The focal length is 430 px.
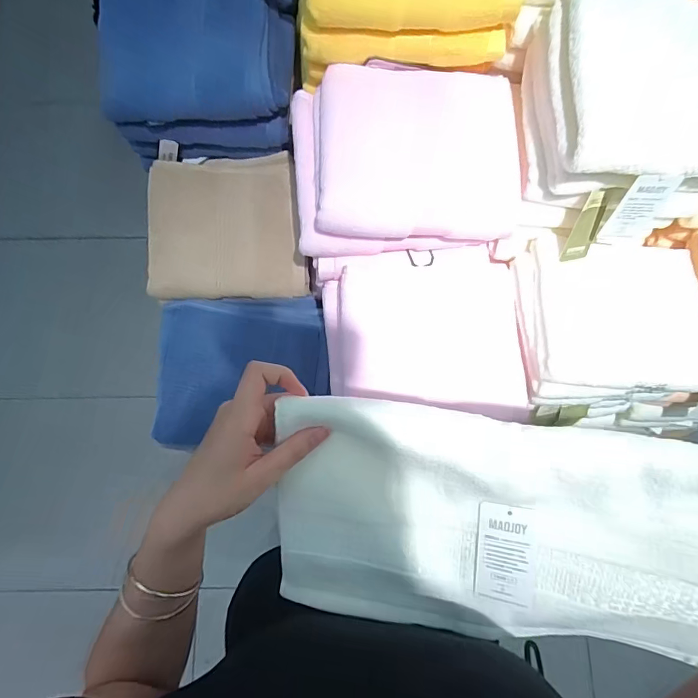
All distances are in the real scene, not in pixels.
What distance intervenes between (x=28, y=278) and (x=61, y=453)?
814 millimetres

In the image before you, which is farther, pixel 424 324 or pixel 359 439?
pixel 424 324

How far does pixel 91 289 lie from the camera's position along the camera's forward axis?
2.022m

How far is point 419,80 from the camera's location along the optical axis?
43.1 centimetres

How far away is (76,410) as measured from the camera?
202.1cm

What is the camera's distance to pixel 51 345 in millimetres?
1907

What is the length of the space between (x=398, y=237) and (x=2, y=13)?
2439mm

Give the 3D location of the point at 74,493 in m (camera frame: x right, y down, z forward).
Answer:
(-1.337, 0.704, 2.086)

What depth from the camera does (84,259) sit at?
1986 millimetres

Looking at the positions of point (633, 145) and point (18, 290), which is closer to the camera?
point (633, 145)

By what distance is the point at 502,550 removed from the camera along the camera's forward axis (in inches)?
11.95

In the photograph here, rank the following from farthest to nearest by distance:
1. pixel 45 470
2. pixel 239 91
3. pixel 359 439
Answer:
pixel 45 470 → pixel 239 91 → pixel 359 439

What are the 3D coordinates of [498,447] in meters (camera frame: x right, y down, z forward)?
(0.098, 0.065, 0.281)

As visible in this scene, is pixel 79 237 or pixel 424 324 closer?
pixel 424 324

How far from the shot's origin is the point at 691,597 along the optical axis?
26.8 cm

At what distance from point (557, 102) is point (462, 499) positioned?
35.0cm

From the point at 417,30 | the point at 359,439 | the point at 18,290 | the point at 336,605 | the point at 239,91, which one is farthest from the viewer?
the point at 18,290

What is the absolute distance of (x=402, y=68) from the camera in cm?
43.4

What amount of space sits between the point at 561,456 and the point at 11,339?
2.129 meters

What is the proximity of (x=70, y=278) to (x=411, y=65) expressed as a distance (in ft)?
6.624

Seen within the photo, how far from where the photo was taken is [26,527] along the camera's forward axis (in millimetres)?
1961

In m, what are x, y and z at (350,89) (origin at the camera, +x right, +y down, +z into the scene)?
(0.001, -0.255, 0.420)

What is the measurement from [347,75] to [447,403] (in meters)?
0.347
